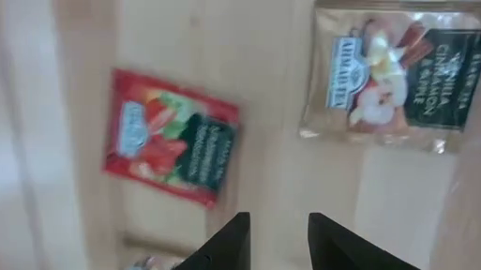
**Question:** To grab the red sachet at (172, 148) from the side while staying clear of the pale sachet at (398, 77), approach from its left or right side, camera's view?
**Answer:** left

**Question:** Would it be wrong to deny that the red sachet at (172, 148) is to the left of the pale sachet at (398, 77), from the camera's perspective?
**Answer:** yes

